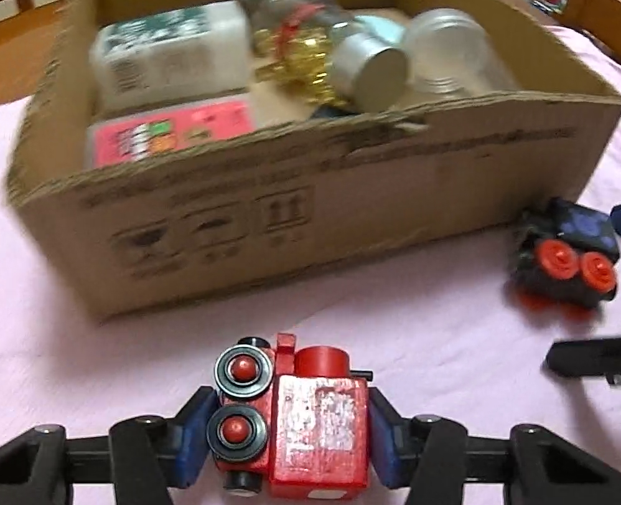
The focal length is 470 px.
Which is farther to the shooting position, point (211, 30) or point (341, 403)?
point (211, 30)

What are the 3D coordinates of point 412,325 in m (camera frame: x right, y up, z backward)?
(0.042, -0.029, -0.185)

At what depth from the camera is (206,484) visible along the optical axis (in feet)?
0.468

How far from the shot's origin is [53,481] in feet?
0.223

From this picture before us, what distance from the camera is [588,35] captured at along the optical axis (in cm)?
47.8

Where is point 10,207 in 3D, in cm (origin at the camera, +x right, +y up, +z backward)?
(-9.0, 1.5, -11.9)

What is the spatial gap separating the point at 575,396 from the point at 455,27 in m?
0.187

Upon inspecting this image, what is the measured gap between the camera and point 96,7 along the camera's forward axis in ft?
0.915

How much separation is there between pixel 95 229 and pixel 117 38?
0.135 meters

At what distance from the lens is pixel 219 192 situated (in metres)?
0.144

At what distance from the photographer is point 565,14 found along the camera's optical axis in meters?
0.487

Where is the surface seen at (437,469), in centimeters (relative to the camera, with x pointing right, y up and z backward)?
(2.4, -4.0, -7.8)

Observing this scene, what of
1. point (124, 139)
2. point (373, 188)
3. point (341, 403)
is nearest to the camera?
point (341, 403)

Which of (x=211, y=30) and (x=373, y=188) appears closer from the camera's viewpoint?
(x=373, y=188)

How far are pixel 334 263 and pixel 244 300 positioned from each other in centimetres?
4.1

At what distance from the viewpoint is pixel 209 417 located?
128mm

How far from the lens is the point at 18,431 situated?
0.147 m

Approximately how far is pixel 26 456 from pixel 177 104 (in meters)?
0.204

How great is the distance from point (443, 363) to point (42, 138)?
17.8 centimetres

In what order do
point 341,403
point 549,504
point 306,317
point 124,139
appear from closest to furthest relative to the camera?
point 549,504 < point 341,403 < point 306,317 < point 124,139

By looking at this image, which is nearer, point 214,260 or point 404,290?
point 214,260

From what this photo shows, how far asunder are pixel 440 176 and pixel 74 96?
0.578 feet

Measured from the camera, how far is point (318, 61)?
8.88 inches
